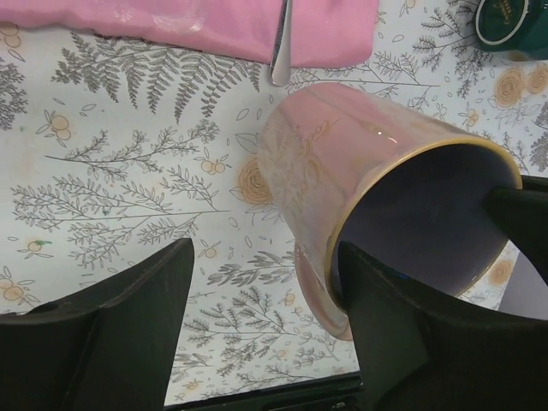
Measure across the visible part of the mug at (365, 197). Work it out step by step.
Actual size ≈ 8.5 cm
Endpoints: (290, 229), (497, 144)
Size in pixels = √((497 − 290)² + (229 − 144)²) = 224 px
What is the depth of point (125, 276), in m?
0.100
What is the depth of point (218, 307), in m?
0.315
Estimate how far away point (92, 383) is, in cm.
7.0
